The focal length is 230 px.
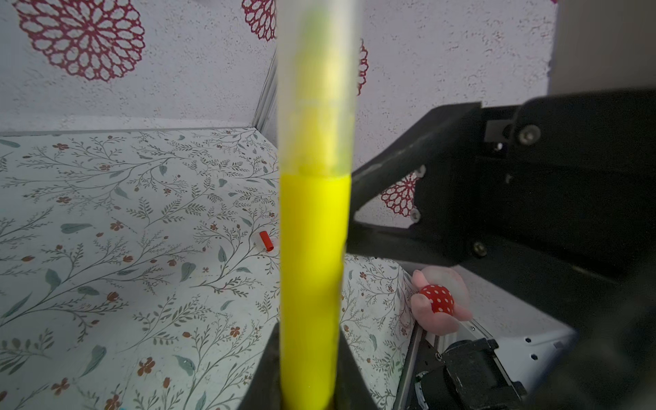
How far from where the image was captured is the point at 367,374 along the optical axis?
376 millimetres

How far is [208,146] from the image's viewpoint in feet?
1.991

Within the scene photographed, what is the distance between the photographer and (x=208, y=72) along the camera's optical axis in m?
0.606

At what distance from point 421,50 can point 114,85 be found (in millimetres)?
676

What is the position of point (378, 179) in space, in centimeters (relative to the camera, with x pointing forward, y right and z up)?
(8.4, 2.5, 0.8)

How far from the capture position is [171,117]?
609 mm

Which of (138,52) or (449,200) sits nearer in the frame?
(449,200)

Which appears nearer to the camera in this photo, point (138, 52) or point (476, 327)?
point (138, 52)

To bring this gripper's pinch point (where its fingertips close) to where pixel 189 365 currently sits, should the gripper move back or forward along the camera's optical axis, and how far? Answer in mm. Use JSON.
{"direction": "forward", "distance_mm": 187}

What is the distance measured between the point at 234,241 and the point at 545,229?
0.424 metres

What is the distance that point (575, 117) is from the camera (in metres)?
0.069

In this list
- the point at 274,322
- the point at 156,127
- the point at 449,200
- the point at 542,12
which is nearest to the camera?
the point at 449,200

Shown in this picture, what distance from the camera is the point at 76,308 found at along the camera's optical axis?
0.268 m

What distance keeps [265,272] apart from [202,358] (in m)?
0.156

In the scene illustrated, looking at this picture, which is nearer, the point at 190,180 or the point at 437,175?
the point at 437,175

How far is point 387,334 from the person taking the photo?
0.451 m

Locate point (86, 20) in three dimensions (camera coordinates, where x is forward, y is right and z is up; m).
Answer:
(0.392, -0.379, 0.293)

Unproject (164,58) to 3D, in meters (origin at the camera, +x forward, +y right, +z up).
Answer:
(0.514, -0.321, 0.301)

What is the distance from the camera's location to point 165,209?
0.415 m

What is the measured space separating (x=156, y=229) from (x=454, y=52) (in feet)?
2.226

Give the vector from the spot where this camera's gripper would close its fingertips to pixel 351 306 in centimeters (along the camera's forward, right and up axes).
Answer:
(36.3, 8.5, -14.2)

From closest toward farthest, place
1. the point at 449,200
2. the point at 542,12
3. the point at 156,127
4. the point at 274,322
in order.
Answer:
the point at 449,200 → the point at 274,322 → the point at 542,12 → the point at 156,127

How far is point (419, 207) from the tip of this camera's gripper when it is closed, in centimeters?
7.4

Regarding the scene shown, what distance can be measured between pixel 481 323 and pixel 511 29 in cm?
63.0

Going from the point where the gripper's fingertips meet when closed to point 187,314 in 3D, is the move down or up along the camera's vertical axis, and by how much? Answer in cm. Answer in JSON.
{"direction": "down", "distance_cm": 9.3}

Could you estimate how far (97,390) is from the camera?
23.3cm

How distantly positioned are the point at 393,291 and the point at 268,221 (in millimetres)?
335
